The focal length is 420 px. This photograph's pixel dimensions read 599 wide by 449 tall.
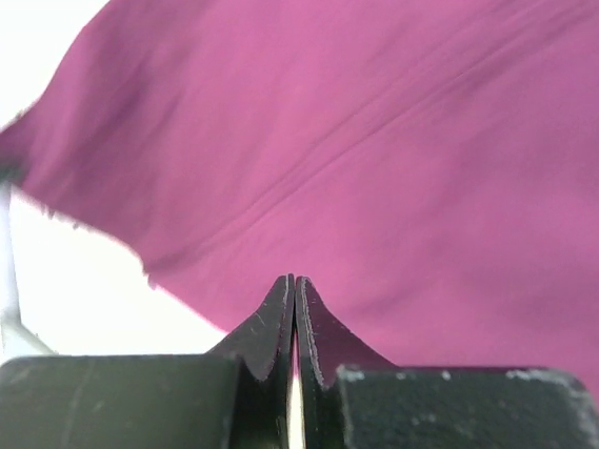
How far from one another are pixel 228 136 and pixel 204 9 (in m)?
0.089

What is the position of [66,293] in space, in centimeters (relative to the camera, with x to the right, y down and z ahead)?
(-29.0, 8.7, 51.0)

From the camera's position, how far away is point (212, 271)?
0.361 metres

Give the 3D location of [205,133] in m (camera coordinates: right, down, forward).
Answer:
(-0.073, -0.071, 0.324)

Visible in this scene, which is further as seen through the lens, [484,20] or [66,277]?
[66,277]

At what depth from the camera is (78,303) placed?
0.502 meters

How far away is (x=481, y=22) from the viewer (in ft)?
0.680

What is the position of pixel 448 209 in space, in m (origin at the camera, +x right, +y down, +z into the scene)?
(0.086, -0.008, 0.240)

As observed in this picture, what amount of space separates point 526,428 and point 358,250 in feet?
0.795

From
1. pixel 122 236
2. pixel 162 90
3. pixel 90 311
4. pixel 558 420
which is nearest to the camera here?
pixel 558 420

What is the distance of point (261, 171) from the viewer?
0.306 metres

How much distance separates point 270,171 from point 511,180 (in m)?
0.158

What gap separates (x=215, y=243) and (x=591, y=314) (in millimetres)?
264

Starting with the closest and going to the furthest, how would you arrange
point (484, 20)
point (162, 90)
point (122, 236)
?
point (484, 20) → point (162, 90) → point (122, 236)

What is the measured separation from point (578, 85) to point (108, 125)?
34.7 centimetres

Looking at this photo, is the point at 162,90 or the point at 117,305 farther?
the point at 117,305

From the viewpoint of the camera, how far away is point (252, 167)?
0.310 meters

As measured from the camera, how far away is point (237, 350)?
0.262 ft

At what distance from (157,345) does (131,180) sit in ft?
0.584

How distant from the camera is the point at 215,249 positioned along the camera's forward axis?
1.157 feet

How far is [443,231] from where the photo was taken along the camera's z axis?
9.62 inches

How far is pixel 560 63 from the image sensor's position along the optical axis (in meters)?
0.195
